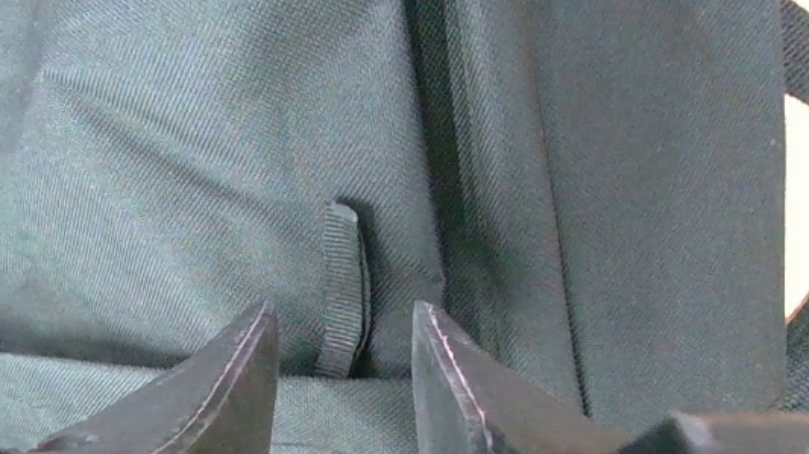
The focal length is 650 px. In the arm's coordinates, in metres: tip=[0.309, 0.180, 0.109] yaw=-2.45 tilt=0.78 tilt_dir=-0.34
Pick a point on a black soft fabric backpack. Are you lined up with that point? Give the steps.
Black soft fabric backpack: pixel (348, 100)
Going straight down, the gripper lands at: (358, 295)
Gap right in the image ~ -0.002 m
Gap up in the image ~ 0.049 m
Image right, in the arm's axes = (cos(yaw), sin(yaw)) = (cos(-2.45), sin(-2.45)) = (-0.770, -0.638)
Image up, in the arm's axes = (-sin(yaw), cos(yaw)) = (0.638, -0.770)
Move = gap right * image right + gap up * image up = -0.002 * (-0.770, -0.638) + 0.049 * (0.638, -0.770) = (0.033, -0.036) m
Target = tip + move = (0.309, 0.180) + (0.033, -0.036) = (0.342, 0.144) m
Length of the move = sqrt(0.033**2 + (-0.036)**2) = 0.049 m
Lined up (within 0.02 m)? 0.049 >= 0.02, so no
